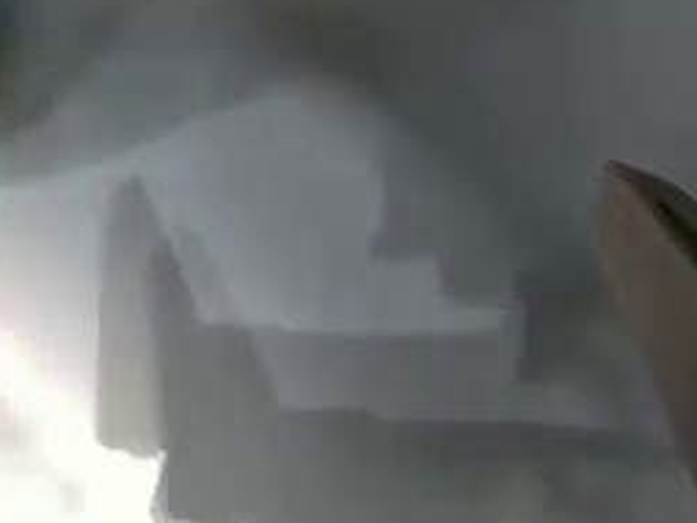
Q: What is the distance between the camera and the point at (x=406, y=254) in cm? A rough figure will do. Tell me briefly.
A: Looks like 22 centimeters.
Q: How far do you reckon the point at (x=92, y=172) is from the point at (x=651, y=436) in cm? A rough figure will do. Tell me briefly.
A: Around 14 centimeters, point to point.
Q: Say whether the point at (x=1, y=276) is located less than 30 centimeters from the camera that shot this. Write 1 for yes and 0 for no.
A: 1
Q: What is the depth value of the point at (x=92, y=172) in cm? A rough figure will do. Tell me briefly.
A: Around 21 centimeters.
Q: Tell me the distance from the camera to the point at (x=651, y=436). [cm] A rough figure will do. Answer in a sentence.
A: I'd estimate 21 centimeters.
